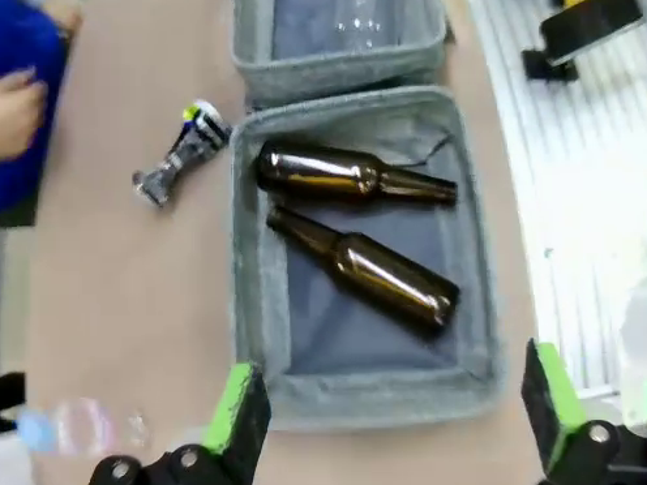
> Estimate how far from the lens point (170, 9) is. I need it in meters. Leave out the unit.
0.616
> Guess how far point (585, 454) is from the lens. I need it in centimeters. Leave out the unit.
8.1
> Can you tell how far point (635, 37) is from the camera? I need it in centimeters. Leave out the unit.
62.4
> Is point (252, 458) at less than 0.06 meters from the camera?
No
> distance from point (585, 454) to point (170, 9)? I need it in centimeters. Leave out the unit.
71.8
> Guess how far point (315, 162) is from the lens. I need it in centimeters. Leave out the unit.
43.8
